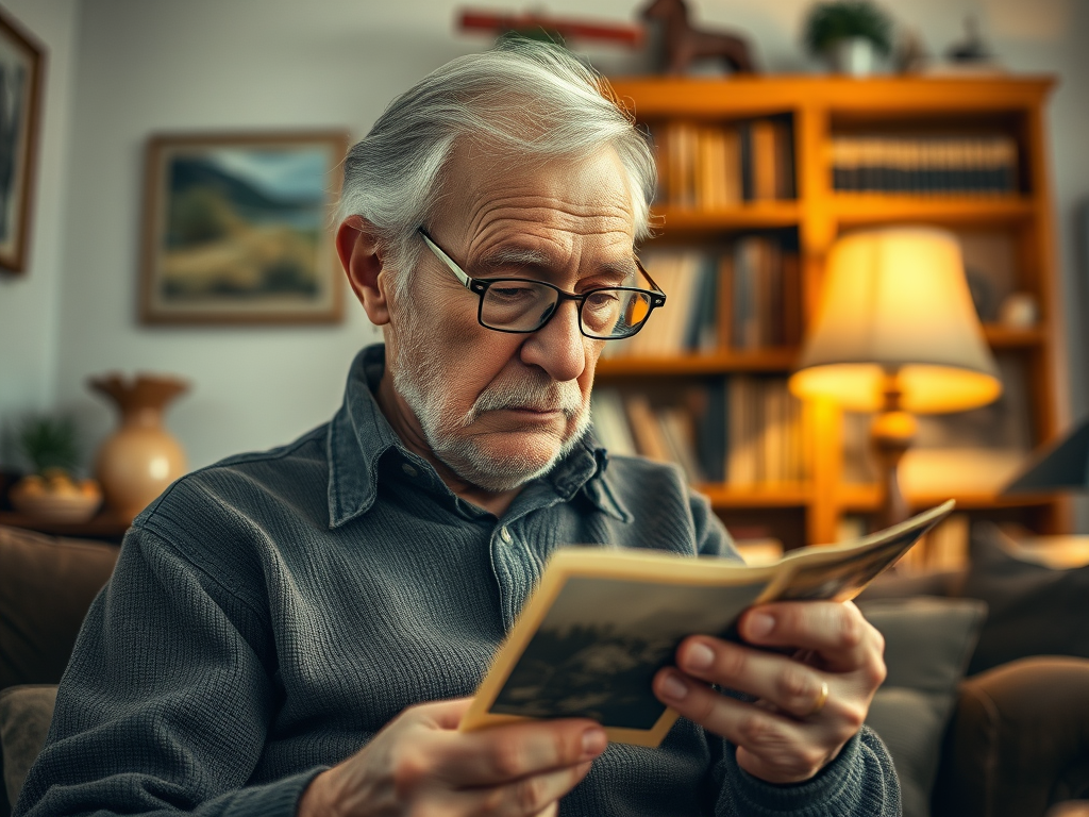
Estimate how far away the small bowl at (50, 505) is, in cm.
256.8
